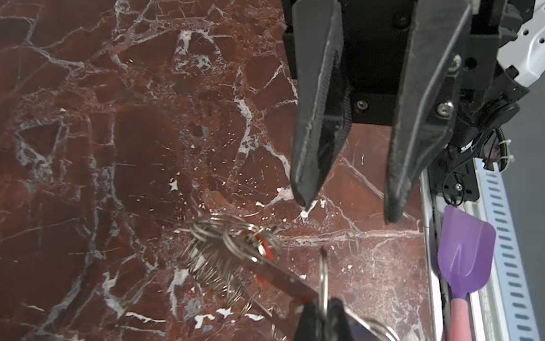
[request] Range to pixel (410, 11)? Roughly is fine.
[reply] 12 cm.
[request] Guess how far pixel (353, 290) is from the lens. Roughly is fine.
[reply] 36 cm.
[request] What's the z-distance of pixel (373, 55) from the camera? Roughly is fine.
[reply] 15 cm.
[request] Give me the range from the camera to pixel (170, 59). Roughly is fine.
[reply] 49 cm.
[request] Out of pixel (392, 282) and pixel (266, 104), which is closer in?
[reply] Pixel (392, 282).
[request] How far away from the viewer does pixel (144, 126) sit? Roughly is fine.
[reply] 43 cm.
[request] What's the length of the vector from pixel (373, 55) to pixel (144, 126)? Roughly is fine.
[reply] 35 cm.
